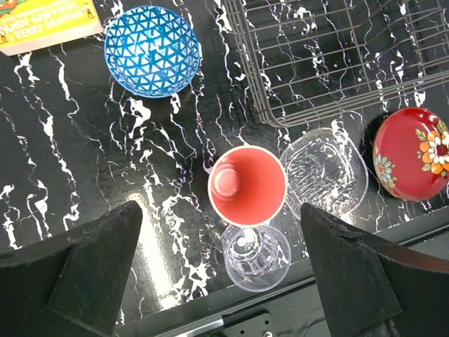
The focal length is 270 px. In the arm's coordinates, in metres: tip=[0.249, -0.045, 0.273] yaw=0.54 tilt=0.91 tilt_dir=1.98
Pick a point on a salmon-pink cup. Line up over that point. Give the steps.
Salmon-pink cup: pixel (247, 184)
Where the gripper would land: (194, 189)
Error right in the image ≈ 0.078 m
Error up in the image ≈ 0.009 m
Image right, in the arm's axes = (cos(yaw), sin(yaw)) = (cos(0.54), sin(0.54)) = (0.858, 0.514)
Image up, in the arm's axes = (-sin(yaw), cos(yaw)) = (-0.514, 0.858)
Move = error right × image right + error up × image up = 0.078 × (0.858, 0.514) + 0.009 × (-0.514, 0.858) = (0.062, 0.048) m
Goal = tip + move = (0.249, -0.045) + (0.062, 0.048) = (0.311, 0.003) m
Length of the move = √(0.062² + 0.048²) = 0.078 m
Lined up to begin with (within 0.02 m)? 0.078 ≥ 0.02, so no
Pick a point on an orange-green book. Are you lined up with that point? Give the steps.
Orange-green book: pixel (33, 24)
Where the gripper would land: (194, 189)
Error right in the image ≈ -0.214 m
Error up in the image ≈ 0.213 m
Image right, in the arm's axes = (cos(yaw), sin(yaw)) = (cos(0.54), sin(0.54)) = (0.858, 0.514)
Image up, in the arm's axes = (-sin(yaw), cos(yaw)) = (-0.514, 0.858)
Move = error right × image right + error up × image up = -0.214 × (0.858, 0.514) + 0.213 × (-0.514, 0.858) = (-0.293, 0.073) m
Goal = tip + move = (0.249, -0.045) + (-0.293, 0.073) = (-0.044, 0.028) m
Length of the move = √((-0.293)² + 0.073²) = 0.302 m
Lined up (within 0.02 m)? 0.302 ≥ 0.02, so no
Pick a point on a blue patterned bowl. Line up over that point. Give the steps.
Blue patterned bowl: pixel (151, 45)
Where the gripper would land: (194, 189)
Error right in the image ≈ -0.065 m
Error up in the image ≈ 0.205 m
Image right, in the arm's axes = (cos(yaw), sin(yaw)) = (cos(0.54), sin(0.54)) = (0.858, 0.514)
Image up, in the arm's axes = (-sin(yaw), cos(yaw)) = (-0.514, 0.858)
Move = error right × image right + error up × image up = -0.065 × (0.858, 0.514) + 0.205 × (-0.514, 0.858) = (-0.161, 0.142) m
Goal = tip + move = (0.249, -0.045) + (-0.161, 0.142) = (0.088, 0.097) m
Length of the move = √((-0.161)² + 0.142²) = 0.215 m
Lined up to begin with (within 0.02 m)? 0.215 ≥ 0.02, so no
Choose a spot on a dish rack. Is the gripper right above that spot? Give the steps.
Dish rack: pixel (320, 59)
Where the gripper would land: (194, 189)
Error right in the image ≈ 0.203 m
Error up in the image ≈ 0.215 m
Image right, in the arm's axes = (cos(yaw), sin(yaw)) = (cos(0.54), sin(0.54)) = (0.858, 0.514)
Image up, in the arm's axes = (-sin(yaw), cos(yaw)) = (-0.514, 0.858)
Move = error right × image right + error up × image up = 0.203 × (0.858, 0.514) + 0.215 × (-0.514, 0.858) = (0.064, 0.289) m
Goal = tip + move = (0.249, -0.045) + (0.064, 0.289) = (0.313, 0.244) m
Length of the move = √(0.064² + 0.289²) = 0.296 m
Lined up (within 0.02 m)? 0.296 ≥ 0.02, so no
